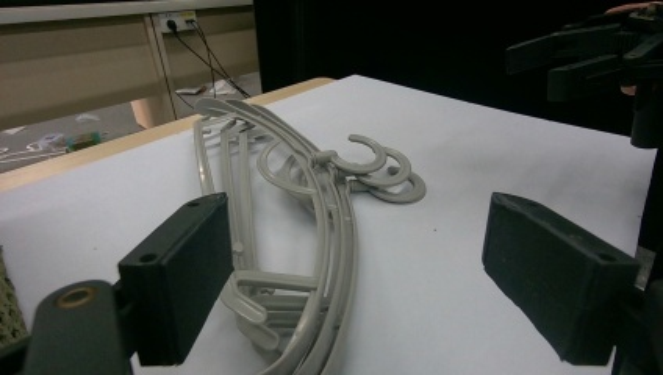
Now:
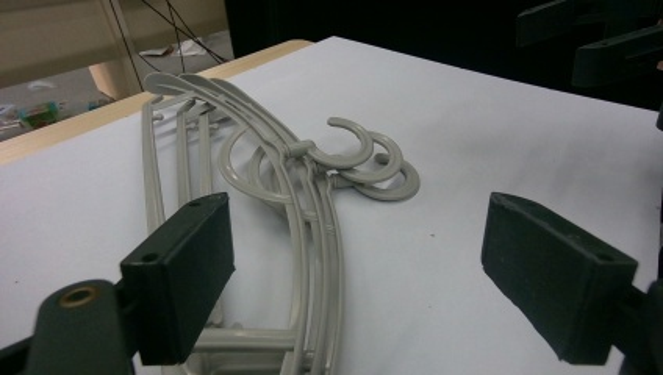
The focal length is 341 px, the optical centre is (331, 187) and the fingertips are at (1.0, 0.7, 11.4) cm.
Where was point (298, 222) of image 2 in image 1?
[323, 210]
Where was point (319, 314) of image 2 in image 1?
[337, 278]
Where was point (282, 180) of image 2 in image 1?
[310, 179]
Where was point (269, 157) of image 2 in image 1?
[299, 162]
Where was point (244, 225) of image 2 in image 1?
[275, 216]
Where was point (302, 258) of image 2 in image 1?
[324, 237]
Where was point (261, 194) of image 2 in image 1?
[294, 188]
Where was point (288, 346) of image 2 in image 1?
[312, 287]
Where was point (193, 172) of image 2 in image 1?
[234, 176]
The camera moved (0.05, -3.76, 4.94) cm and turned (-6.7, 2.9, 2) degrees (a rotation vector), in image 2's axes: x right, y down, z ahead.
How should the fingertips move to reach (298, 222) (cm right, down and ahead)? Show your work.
In image 1: (323, 210)
Lens distortion: small
With the camera's turn undone = (323, 210) rotated by (6.7, -2.9, -2) degrees = (306, 171)
Disparity in y = 171 - 222 = -51 px
Pixels from centre = 171 - 187 = -16 px
Depth = (focal length × move down - pixels from centre × move ahead) / disparity = (341 × (-3.76) - (-16) × 4.94) / (-51) = (-1282.16 - (-79.04)) / (-51) = -1203.12 / (-51) = 23.6 cm
Right of the camera = (x - centre x) × depth / focal length = (298 - 331) × 23.6 / 341 = -2.3 cm
Down from the camera = (y - centre y) × depth / focal length = (222 - 187) × 23.6 / 341 = 2.4 cm
From the fingertips = (right, down, depth) - fingertips = (-2.3, 2.4, 23.6) - (1.0, 0.7, 11.4) = (-3.3, 1.7, 12.2) cm
Would the fingertips close on that exact spot? no
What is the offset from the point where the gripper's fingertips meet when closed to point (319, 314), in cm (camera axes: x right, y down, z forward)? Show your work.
In image 1: (337, 278)
Lens distortion: small
With the camera's turn undone = (337, 278) rotated by (6.7, -2.9, -2) degrees = (322, 236)
Disparity in y = 236 - 314 = -78 px
Pixels from centre = 236 - 187 = 49 px
Depth = (focal length × move down - pixels from centre × move ahead) / disparity = (341 × (-3.76) - 49 × 4.94) / (-78) = (-1282.16 - 242.06) / (-78) = -1524.22 / (-78) = 19.5 cm
Right of the camera = (x - centre x) × depth / focal length = (319 - 331) × 19.5 / 341 = -0.7 cm
Down from the camera = (y - centre y) × depth / focal length = (314 - 187) × 19.5 / 341 = 7.3 cm
From the fingertips = (right, down, depth) - fingertips = (-0.7, 7.3, 19.5) - (1.0, 0.7, 11.4) = (-1.7, 6.6, 8.1) cm
Would the fingertips close on that exact spot? no
